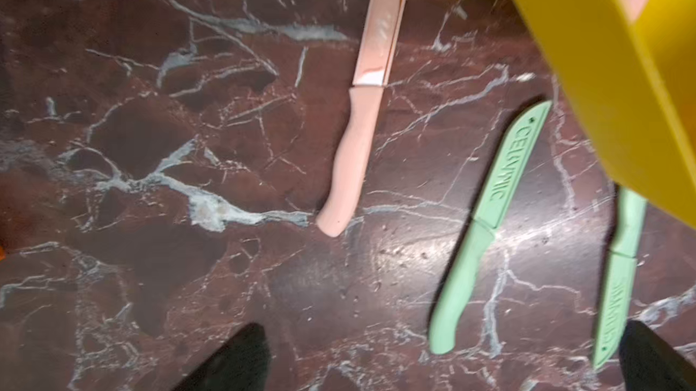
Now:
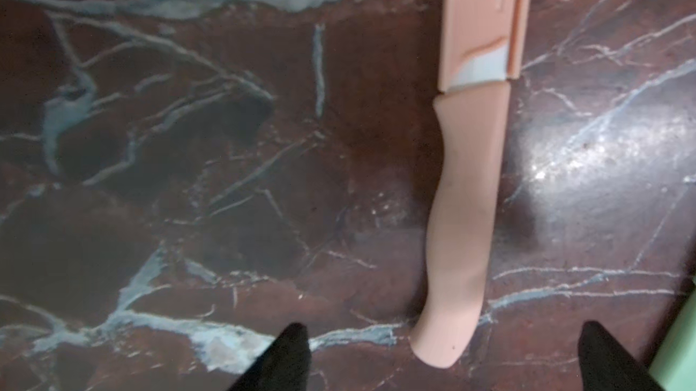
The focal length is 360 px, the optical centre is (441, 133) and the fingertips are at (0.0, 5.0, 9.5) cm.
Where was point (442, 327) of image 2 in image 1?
[335, 209]
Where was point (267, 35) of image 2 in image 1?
[282, 46]
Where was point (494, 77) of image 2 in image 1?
[376, 83]
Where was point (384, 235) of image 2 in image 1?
[313, 156]
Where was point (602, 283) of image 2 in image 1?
[425, 209]
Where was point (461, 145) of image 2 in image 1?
[358, 111]
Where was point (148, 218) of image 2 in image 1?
[194, 121]
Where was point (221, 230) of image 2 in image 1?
[230, 135]
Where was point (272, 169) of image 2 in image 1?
[266, 108]
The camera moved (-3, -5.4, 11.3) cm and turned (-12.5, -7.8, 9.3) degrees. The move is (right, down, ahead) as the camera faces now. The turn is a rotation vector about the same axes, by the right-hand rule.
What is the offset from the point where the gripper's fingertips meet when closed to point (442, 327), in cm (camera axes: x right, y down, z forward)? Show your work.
In image 1: (335, 209)
Lens distortion: small
Without the rotation = (335, 209) rotated by (12.5, 7.8, -9.3) degrees = (395, 140)
Disparity in y = 140 - 327 = -187 px
Pixels from centre = 140 - 133 = 7 px
Depth = (focal length * move down - pixels from centre * move ahead) / disparity = (360 * (-5.4) - 7 * 11.3) / (-187) = (-1944 - 79.1) / (-187) = -2023.1 / (-187) = 10.8 cm
Right of the camera ≈ 0.0 cm
Down from the camera ≈ 5.5 cm
From the fingertips = (right, down, depth) - fingertips = (0.0, 5.5, 10.8) - (0.0, 5.0, 9.5) = (0.0, 0.5, 1.3) cm
Would the fingertips close on that exact spot? maybe
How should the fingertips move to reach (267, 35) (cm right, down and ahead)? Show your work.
In image 1: (282, 46)
Lens distortion: small, but non-square pixels can throw off triangulation
Estimated depth ≈ 8.7 cm
Right of the camera ≈ -4.2 cm
Down from the camera ≈ -2.2 cm
From the fingertips = (right, down, depth) - fingertips = (-4.2, -2.2, 8.7) - (0.0, 5.0, 9.5) = (-4.2, -7.2, -0.8) cm
Would the fingertips close on that exact spot? no
